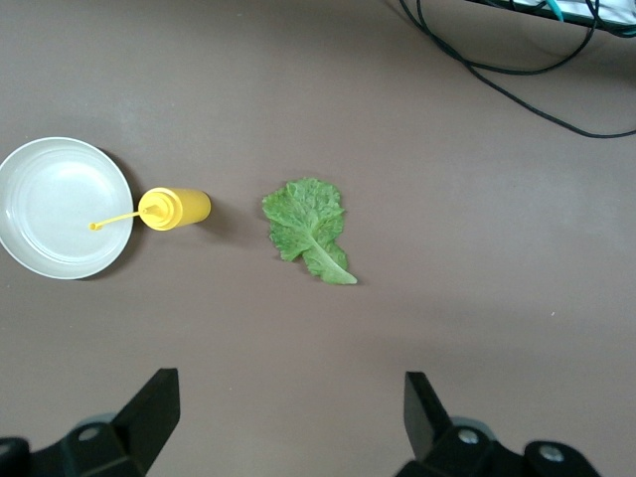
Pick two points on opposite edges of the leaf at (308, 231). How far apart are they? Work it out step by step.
Real size ≈ 14.0 cm
Edges: (296, 181), (319, 275)
Size in pixels = sqrt((319 - 296)^2 + (275 - 181)^2) = 97 px
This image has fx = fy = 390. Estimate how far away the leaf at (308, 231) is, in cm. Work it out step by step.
Distance = focal length * real size / size in pixels = 390 * 14.0 / 97 = 56.3 cm
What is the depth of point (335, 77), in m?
0.55
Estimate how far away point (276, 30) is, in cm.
53.8
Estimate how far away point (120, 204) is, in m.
0.55
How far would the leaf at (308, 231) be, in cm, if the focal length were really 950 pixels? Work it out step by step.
Distance = focal length * real size / size in pixels = 950 * 14.0 / 97 = 137.1 cm
